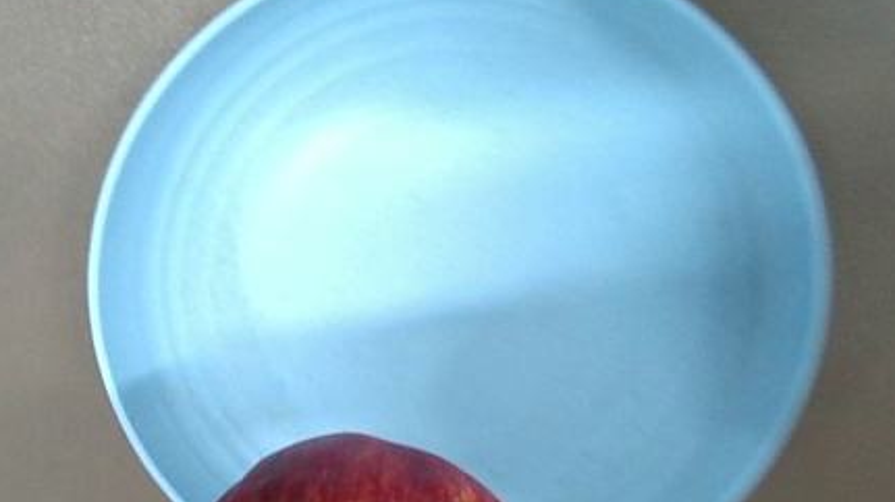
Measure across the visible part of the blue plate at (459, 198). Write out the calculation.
Actual size ≈ 19.5 cm
Edges: (106, 175), (826, 323)
Size in the image = √((826 - 106)² + (323 - 175)²) = 735 px
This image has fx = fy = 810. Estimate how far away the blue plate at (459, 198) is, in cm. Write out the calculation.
Depth = focal length · actual size / size in the image = 810 · 19.5 / 735 = 21.5 cm
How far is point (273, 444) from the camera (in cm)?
25.7
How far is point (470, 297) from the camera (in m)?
0.239
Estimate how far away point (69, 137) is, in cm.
23.3
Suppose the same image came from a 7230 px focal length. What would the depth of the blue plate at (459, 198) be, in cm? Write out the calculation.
Depth = focal length · actual size / size in the image = 7230 · 19.5 / 735 = 191.8 cm
